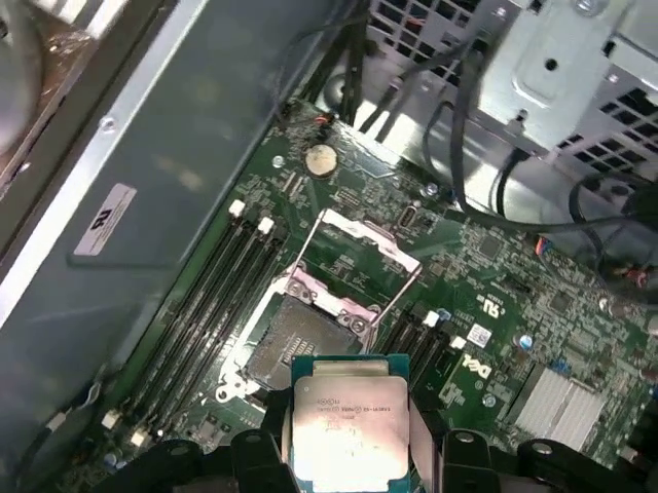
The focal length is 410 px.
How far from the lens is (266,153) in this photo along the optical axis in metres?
0.266

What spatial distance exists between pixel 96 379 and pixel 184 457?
178 millimetres

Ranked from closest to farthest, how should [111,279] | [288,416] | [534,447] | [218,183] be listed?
[534,447]
[288,416]
[111,279]
[218,183]

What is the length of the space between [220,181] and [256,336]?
0.325 feet

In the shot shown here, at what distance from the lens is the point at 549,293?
0.869 ft

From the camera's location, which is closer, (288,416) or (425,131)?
(288,416)

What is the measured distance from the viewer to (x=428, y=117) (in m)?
0.283

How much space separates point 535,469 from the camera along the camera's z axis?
9.7 centimetres

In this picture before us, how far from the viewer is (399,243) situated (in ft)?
0.870

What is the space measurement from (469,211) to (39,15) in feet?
1.054

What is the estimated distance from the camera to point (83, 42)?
0.282 metres

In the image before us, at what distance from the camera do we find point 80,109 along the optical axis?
114 mm

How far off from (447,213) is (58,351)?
0.227 meters

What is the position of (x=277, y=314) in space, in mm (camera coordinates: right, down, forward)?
(-33, 40, 257)

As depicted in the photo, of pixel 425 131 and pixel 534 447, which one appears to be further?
pixel 425 131

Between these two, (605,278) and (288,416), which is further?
(605,278)

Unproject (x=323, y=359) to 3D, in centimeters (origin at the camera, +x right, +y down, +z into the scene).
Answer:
(-0.2, 4.0, 15.1)

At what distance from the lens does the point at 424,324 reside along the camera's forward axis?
0.811 ft

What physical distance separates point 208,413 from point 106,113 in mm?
203

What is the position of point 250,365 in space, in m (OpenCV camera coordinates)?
(-0.050, 0.072, 0.256)

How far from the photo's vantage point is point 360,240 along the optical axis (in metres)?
0.266

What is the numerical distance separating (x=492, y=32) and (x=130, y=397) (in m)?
0.300

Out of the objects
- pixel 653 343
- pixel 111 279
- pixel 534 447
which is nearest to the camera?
pixel 534 447
